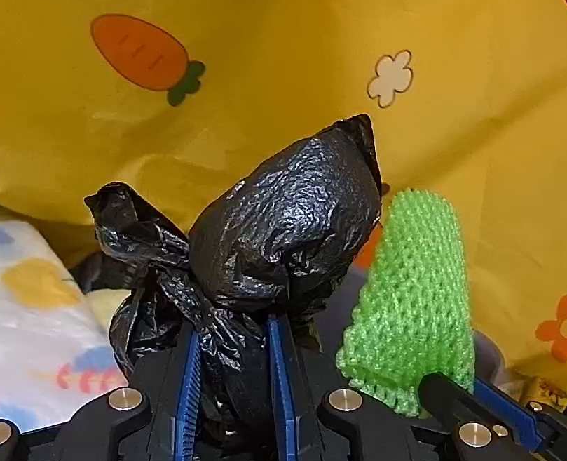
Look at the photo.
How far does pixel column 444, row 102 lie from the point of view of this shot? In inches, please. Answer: In camera coordinates, pixel column 444, row 102 has a depth of 16.7 inches.
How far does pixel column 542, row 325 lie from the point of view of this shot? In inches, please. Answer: In camera coordinates, pixel column 542, row 325 has a depth of 16.3 inches.
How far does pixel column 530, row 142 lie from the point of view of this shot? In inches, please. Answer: In camera coordinates, pixel column 530, row 142 has a depth of 15.2 inches.
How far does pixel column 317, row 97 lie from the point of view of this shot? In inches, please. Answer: In camera coordinates, pixel column 317, row 97 has a depth of 20.6 inches.
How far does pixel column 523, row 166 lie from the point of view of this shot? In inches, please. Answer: In camera coordinates, pixel column 523, row 166 has a depth of 15.7 inches.
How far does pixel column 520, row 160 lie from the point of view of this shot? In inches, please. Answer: In camera coordinates, pixel column 520, row 160 has a depth of 15.7 inches.
